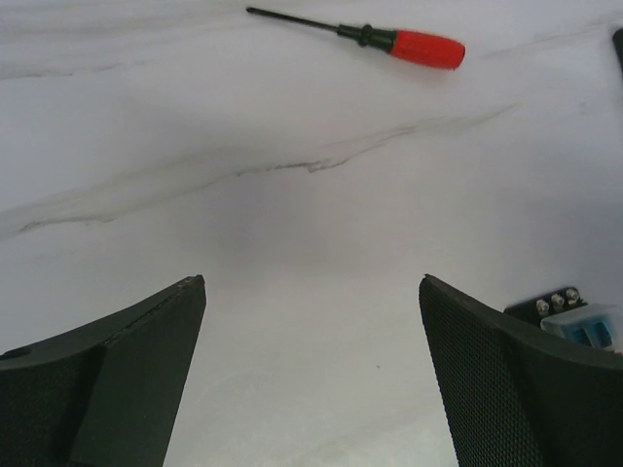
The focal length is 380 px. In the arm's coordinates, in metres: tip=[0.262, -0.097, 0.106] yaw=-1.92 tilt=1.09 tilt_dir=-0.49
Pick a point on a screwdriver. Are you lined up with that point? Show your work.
Screwdriver: at (433, 51)
Spot straight below the gripper: (261, 292)
Offset right in the image ≈ 0.123 m
Offset up in the image ≈ 0.181 m
Image right, in the arm's axes = (cos(yaw), sin(yaw)) = (cos(-1.92), sin(-1.92)) = (-0.342, -0.940)
Image up, in the arm's axes = (-sin(yaw), cos(yaw)) = (0.940, -0.342)
Move = offset right × image right + offset up × image up = 0.123 × (-0.342, -0.940) + 0.181 × (0.940, -0.342) = (0.128, -0.178) m
Goal = tip + move = (0.262, -0.097) + (0.128, -0.178) = (0.390, -0.275) m
Distance to move = √(0.128² + (-0.178)²) = 0.219 m
Lined up (within 0.02 m)? 0.219 ≥ 0.02, so no
